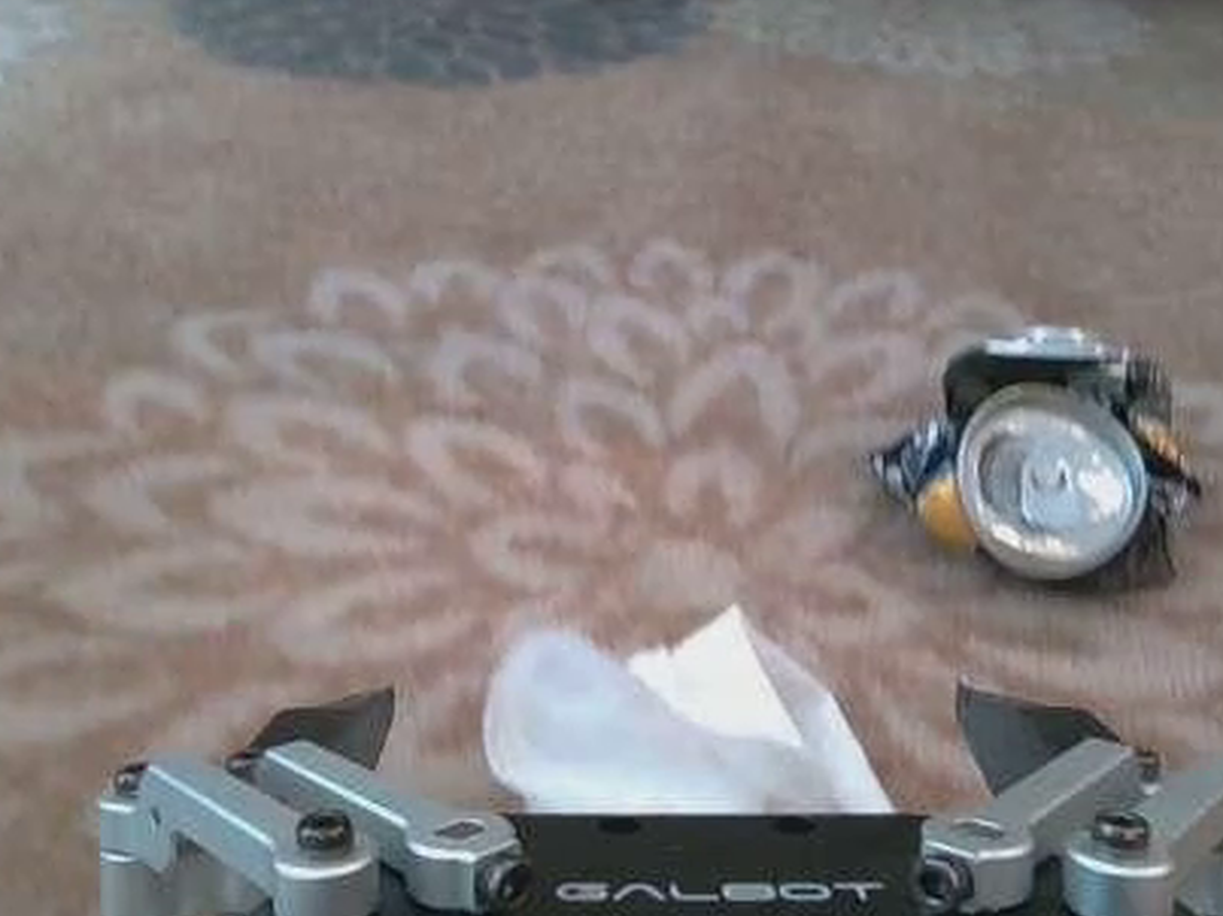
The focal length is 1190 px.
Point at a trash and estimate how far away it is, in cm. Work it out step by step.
Pixel: (1048, 468)
Edge pixels: (944, 412), (1188, 506)
Apparent span = √((1188 − 944)² + (506 − 412)²) = 261 px
Real span ≈ 7.4 cm
Distance = focal length × real span ÷ apparent span = 1190 × 7.4 ÷ 261 = 33.7 cm
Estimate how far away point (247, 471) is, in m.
0.37
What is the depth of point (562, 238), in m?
0.52
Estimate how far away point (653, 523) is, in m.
0.35
